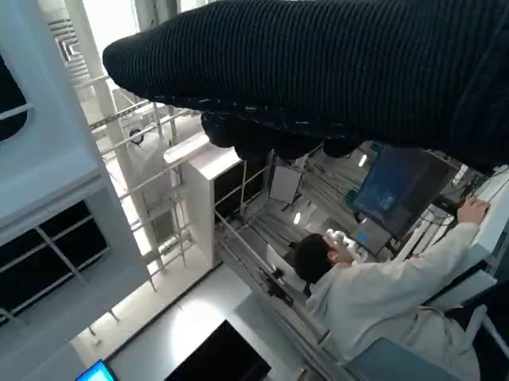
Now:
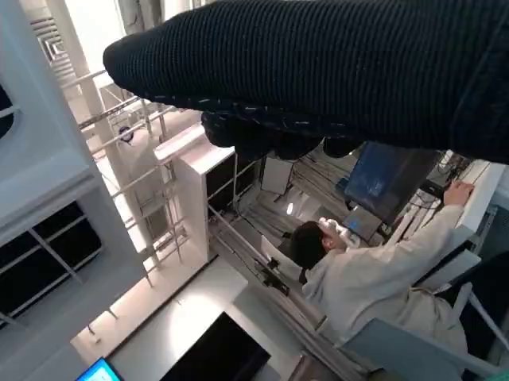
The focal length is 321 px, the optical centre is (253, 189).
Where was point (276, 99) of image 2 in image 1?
on the gripper
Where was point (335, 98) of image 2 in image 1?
on the gripper
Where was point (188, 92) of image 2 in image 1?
on the gripper
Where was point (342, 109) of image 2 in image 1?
on the gripper
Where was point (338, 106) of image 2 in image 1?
on the gripper
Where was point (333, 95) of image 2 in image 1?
on the gripper
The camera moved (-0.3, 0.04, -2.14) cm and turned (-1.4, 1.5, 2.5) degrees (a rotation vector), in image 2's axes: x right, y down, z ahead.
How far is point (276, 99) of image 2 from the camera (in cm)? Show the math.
In image 1: it moves with the camera, so can't triangulate
Depth by eye ≈ 6.7 cm
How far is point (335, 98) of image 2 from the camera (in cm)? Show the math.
In image 1: it moves with the camera, so can't triangulate
Depth by eye ≈ 6.1 cm
